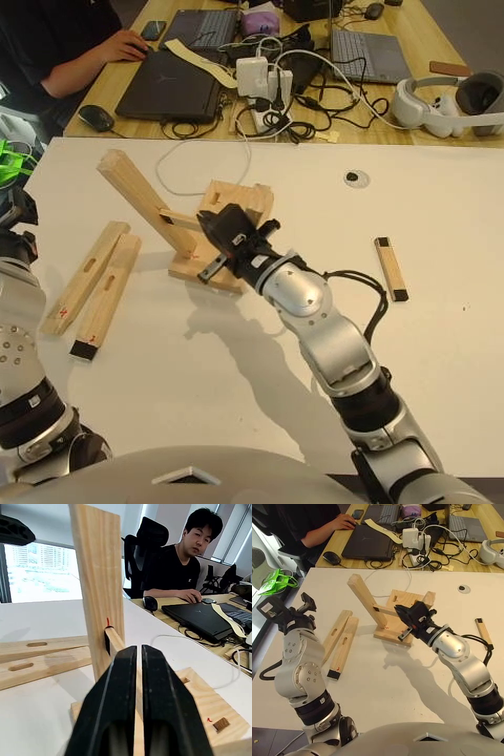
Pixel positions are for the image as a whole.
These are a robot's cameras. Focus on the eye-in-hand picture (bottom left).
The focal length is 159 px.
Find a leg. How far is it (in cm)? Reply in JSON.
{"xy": [95, 582], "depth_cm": 13.7}
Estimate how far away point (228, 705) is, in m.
0.268
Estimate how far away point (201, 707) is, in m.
0.251
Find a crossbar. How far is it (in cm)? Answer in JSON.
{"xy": [113, 640], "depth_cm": 13.7}
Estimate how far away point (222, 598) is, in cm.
124.2
